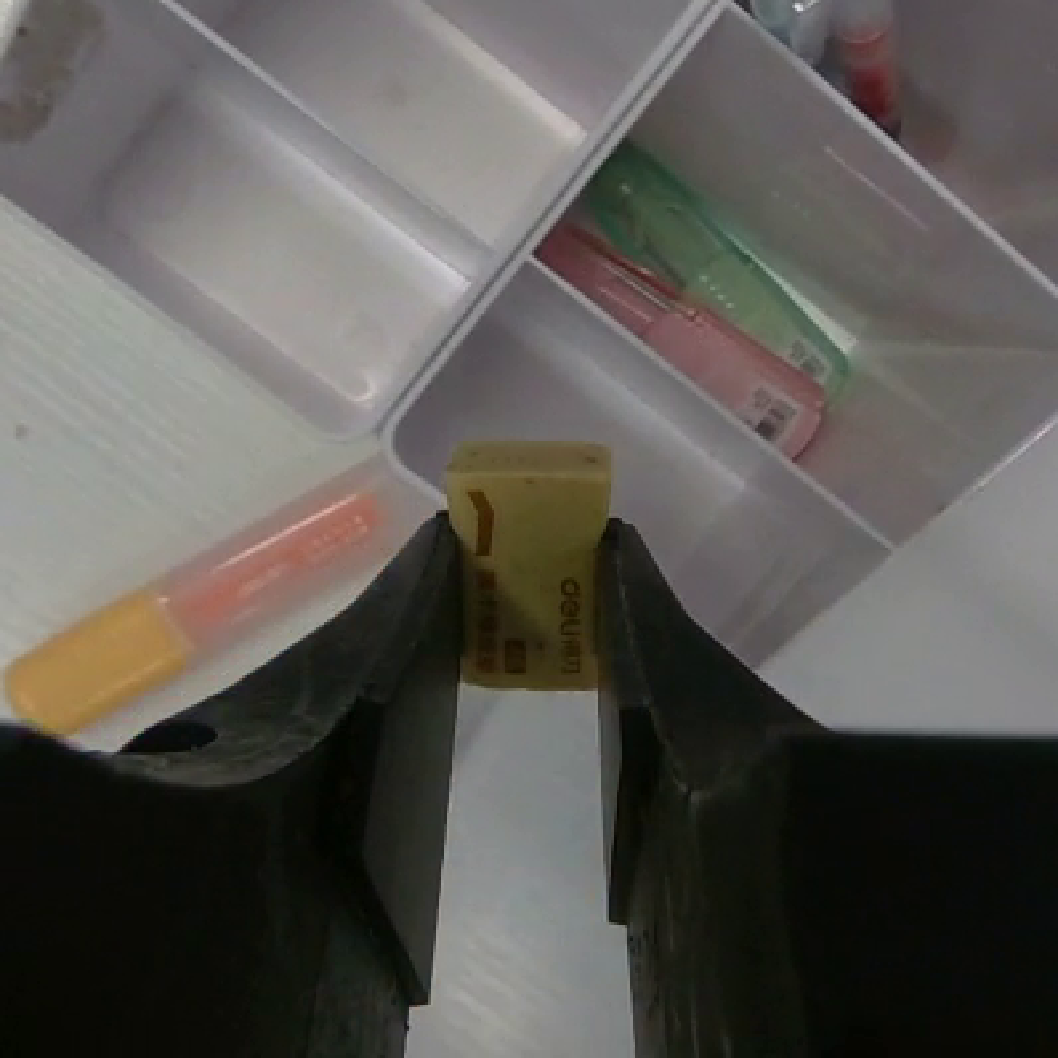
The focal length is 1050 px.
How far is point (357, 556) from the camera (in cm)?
26.7
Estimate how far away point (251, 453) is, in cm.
27.1
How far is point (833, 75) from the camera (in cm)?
19.1
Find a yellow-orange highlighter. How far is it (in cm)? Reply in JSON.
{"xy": [248, 580], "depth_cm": 26.0}
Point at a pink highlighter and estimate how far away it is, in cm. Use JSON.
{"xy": [750, 381], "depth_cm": 26.4}
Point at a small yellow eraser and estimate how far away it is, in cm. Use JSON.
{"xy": [527, 501], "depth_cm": 13.5}
